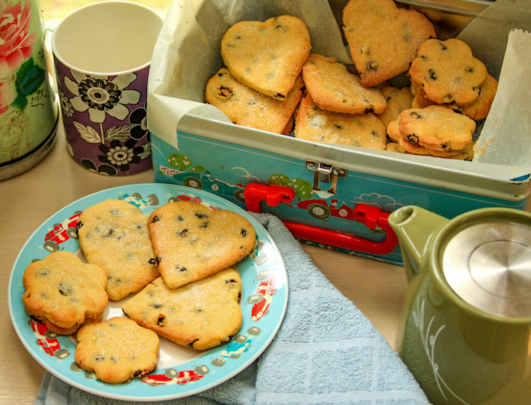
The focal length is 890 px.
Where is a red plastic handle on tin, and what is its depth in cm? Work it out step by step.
Position in the image: (323, 233)
Endpoints: (243, 193), (396, 244)
Apparent span = sqrt((396 - 243)**2 + (244 - 193)**2) = 161 px
True span ~ 11.5 cm
Depth = focal length * true span / apparent span = 890 * 11.5 / 161 = 63.6 cm
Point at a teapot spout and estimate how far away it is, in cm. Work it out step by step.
Position in the image: (415, 235)
Endpoints: (408, 282), (416, 206)
Apparent span = sqrt((416 - 408)**2 + (282 - 206)**2) = 76 px
True span ~ 4.5 cm
Depth = focal length * true span / apparent span = 890 * 4.5 / 76 = 52.7 cm
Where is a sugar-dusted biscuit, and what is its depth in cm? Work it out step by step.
Position in the image: (191, 310)
Endpoints: (125, 313), (239, 307)
Apparent span = sqrt((239 - 125)**2 + (313 - 307)**2) = 114 px
True span ~ 7.5 cm
Depth = focal length * true span / apparent span = 890 * 7.5 / 114 = 58.6 cm
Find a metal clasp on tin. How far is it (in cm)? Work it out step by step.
Position in the image: (325, 175)
Endpoints: (306, 166), (345, 177)
Apparent span = sqrt((345 - 306)**2 + (177 - 166)**2) = 41 px
True span ~ 2.8 cm
Depth = focal length * true span / apparent span = 890 * 2.8 / 41 = 60.8 cm
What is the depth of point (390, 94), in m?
0.70
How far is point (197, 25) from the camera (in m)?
0.68
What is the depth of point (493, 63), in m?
0.69
